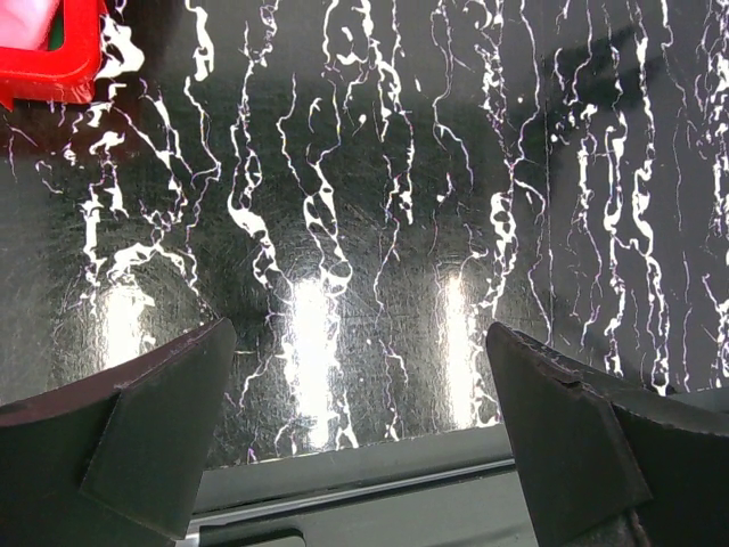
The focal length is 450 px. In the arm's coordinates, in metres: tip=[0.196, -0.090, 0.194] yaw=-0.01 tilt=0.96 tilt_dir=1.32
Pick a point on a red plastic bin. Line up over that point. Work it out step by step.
Red plastic bin: at (59, 74)
Where the gripper would land: (278, 315)
Offset right in the image: about -0.121 m
Offset up in the image: about 0.121 m
Image right, in the arm's axes = (cos(yaw), sin(yaw)) = (cos(-0.01), sin(-0.01)) = (1.000, -0.010)
Image up, in the arm's axes = (-sin(yaw), cos(yaw)) = (0.010, 1.000)
Move = offset right * image right + offset up * image up = -0.121 * (1.000, -0.010) + 0.121 * (0.010, 1.000) = (-0.120, 0.122) m
Goal = tip + move = (0.196, -0.090) + (-0.120, 0.122) = (0.076, 0.032) m
Distance to move = sqrt((-0.120)^2 + 0.122^2) = 0.171 m
Lined up already (within 0.02 m)? 0.171 >= 0.02, so no
